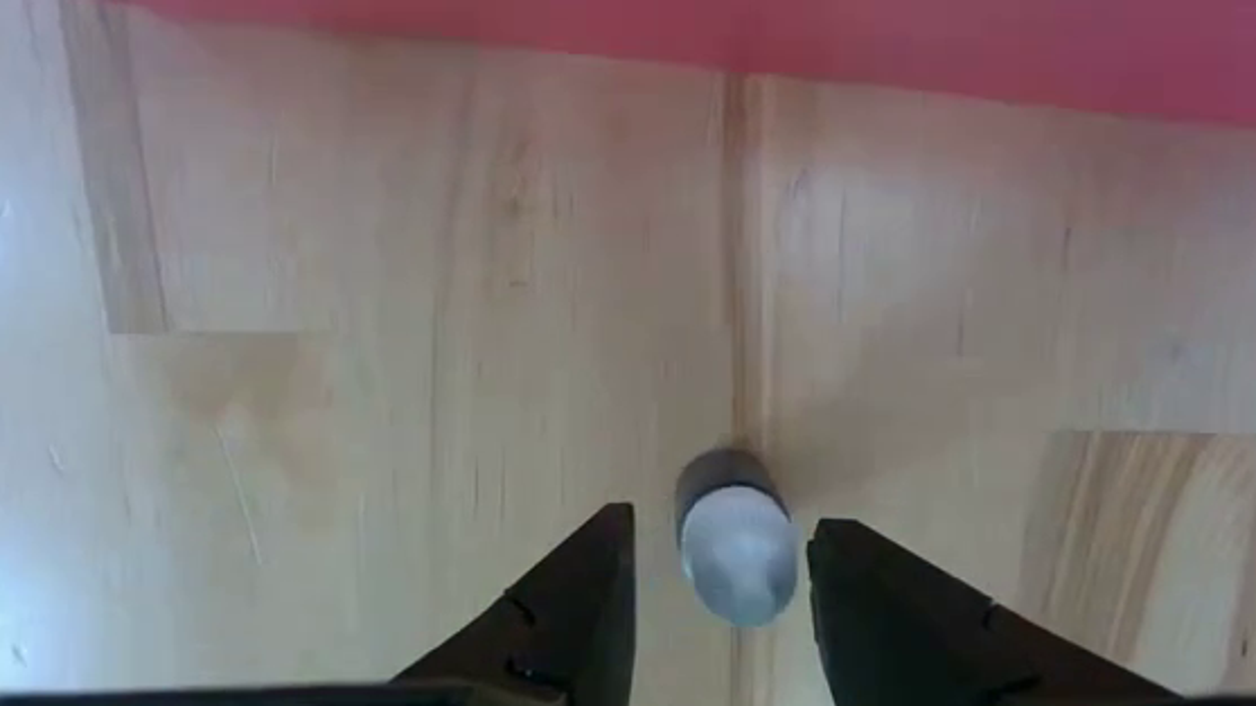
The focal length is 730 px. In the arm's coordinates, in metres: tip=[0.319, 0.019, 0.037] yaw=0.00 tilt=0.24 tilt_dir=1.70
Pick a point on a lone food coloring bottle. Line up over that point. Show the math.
Lone food coloring bottle: at (731, 544)
Going straight down, the gripper lands at: (732, 539)
Error right in the image: about 0.000 m
Error up in the image: about 0.001 m
Image right, in the arm's axes = (cos(yaw), sin(yaw)) = (cos(0.00), sin(0.00)) = (1.000, 0.000)
Image up, in the arm's axes = (-sin(yaw), cos(yaw)) = (0.000, 1.000)
Move = error right * image right + error up * image up = 0.000 * (1.000, 0.000) + 0.001 * (0.000, 1.000) = (0.000, 0.001) m
Target = tip + move = (0.319, 0.019) + (0.000, 0.001) = (0.319, 0.020) m
Length of the move = sqrt(0.000^2 + 0.001^2) = 0.001 m
Already lined up (within 0.02 m)? 0.001 < 0.02, so yes
